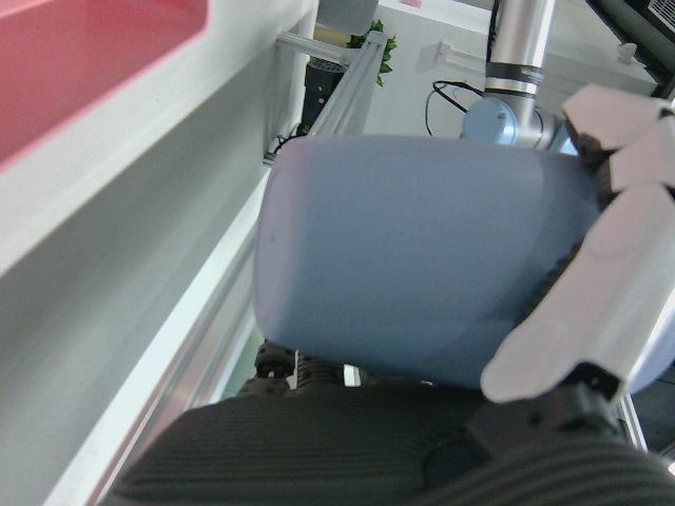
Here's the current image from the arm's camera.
From the viewpoint of this photo, the box at pixel (x=84, y=64) is 0.31 m away.
Between the surface at (x=127, y=200) and the cup at pixel (x=422, y=274), the one that lies farther from the camera is the surface at (x=127, y=200).
Along the camera's viewing axis, the surface at (x=209, y=339) is 0.39 m out.
In this image, the depth of the surface at (x=56, y=310) is roughly 0.50 m.
